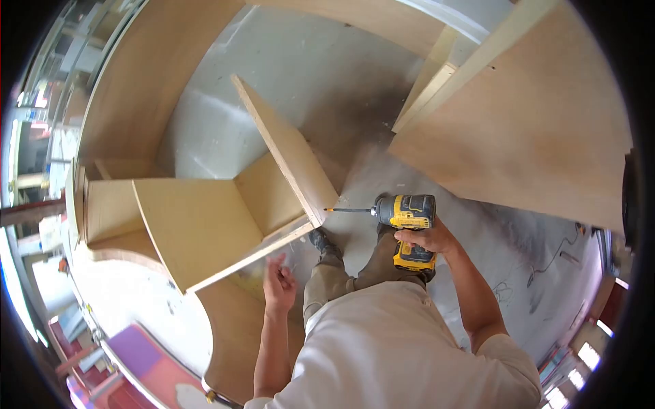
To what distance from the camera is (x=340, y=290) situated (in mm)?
577

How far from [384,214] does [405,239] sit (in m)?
0.069

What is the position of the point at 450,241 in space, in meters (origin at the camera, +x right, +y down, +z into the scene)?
(0.265, 0.080, 0.355)

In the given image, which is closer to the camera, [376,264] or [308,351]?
[308,351]

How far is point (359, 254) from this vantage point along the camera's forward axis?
1393mm

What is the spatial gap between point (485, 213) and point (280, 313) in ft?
5.073

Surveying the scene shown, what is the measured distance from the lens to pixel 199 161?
1.444 metres

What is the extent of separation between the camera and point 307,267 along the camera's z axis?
4.389 feet

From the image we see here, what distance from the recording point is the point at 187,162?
4.788ft

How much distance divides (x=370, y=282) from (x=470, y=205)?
1135mm

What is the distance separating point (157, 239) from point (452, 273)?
2.900 ft

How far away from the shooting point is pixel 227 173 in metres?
1.459

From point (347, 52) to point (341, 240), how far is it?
52.17 inches

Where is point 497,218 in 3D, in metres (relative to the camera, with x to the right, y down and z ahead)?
(1.368, 0.125, 1.169)

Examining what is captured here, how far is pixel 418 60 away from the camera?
1201mm

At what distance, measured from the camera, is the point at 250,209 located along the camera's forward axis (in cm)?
132.3

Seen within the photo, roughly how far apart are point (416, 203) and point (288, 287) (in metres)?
0.359

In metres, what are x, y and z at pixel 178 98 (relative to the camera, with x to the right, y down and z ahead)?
(-1.280, -0.945, 1.432)

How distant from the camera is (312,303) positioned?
594 millimetres
